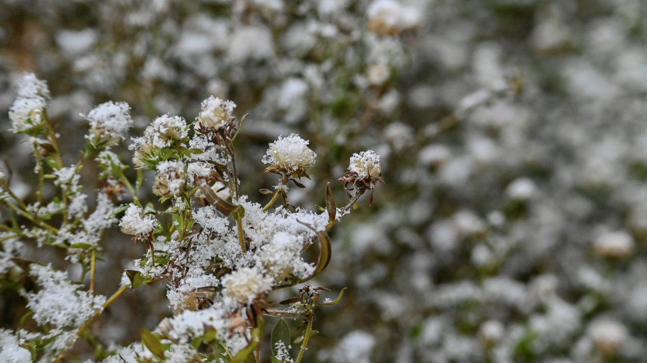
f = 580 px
- Whats the length of the dried flower head at (29, 104)
Use cm.
= 1.7
- How far does the bare stem at (92, 269) sit from the narrow green leaf at (322, 254)? Use cm.
= 7.5
- Which is closer to where the photo was taken from, the green stem at (39, 173) or the narrow green leaf at (322, 254)?
= narrow green leaf
- What is the depth value of the dried flower head at (29, 104)? Use cm.
= 16.2
